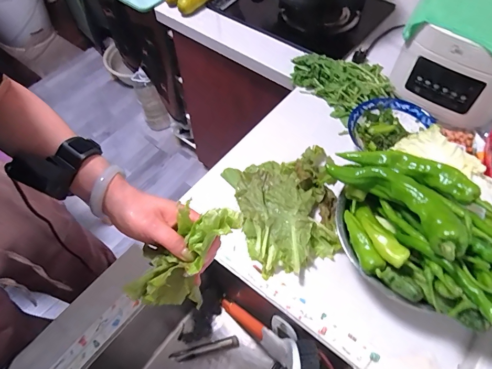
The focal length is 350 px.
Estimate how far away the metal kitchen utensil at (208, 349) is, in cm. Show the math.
Opposite edges: (168, 358), (238, 340)
Actual size ≈ 14.2 cm
Size in the image = sqrt((238 - 168)^2 + (358 - 340)^2) = 72 px
Distance = focal length * actual size / size in the image = 350 * 14.2 / 72 = 69.0 cm
